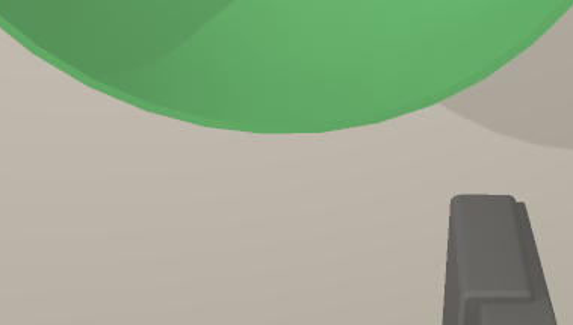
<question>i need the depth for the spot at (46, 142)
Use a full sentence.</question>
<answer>Judging by eye, the spot at (46, 142) is 35.1 centimetres from the camera.</answer>
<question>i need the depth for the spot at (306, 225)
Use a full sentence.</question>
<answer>Judging by eye, the spot at (306, 225) is 36.6 centimetres from the camera.</answer>
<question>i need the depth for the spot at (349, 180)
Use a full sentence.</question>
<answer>Judging by eye, the spot at (349, 180) is 35.0 centimetres from the camera.</answer>
